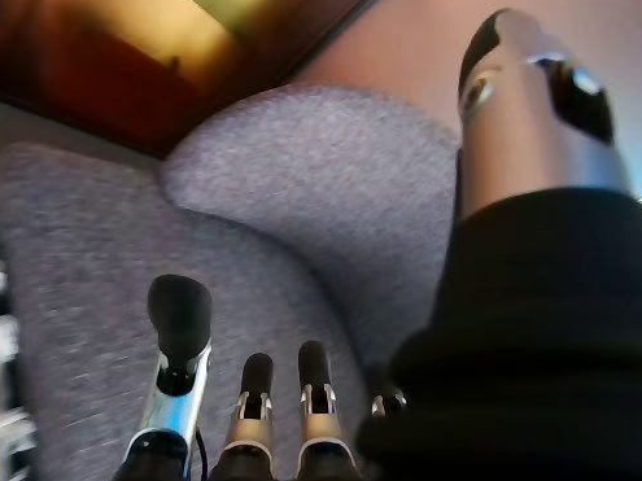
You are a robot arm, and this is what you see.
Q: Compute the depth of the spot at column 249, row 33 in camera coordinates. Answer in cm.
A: Estimated at 107 centimeters.
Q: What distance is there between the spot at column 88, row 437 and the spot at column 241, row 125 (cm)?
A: 42 centimeters
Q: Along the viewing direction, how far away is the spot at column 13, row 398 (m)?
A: It's about 0.34 meters away.
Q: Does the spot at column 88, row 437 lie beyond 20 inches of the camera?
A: no
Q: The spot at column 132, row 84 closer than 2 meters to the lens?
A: yes
